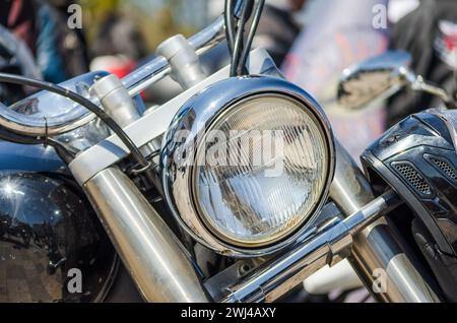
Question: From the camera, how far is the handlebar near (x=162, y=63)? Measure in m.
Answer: 1.42 m

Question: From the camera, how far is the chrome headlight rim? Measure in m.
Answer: 1.23 m

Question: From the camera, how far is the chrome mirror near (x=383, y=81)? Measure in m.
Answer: 1.77 m

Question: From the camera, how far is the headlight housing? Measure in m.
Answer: 1.27 m

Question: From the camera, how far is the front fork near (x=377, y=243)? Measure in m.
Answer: 1.35 m

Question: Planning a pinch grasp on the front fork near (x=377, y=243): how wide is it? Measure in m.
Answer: 0.07 m

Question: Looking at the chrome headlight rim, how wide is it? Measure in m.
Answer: 0.19 m

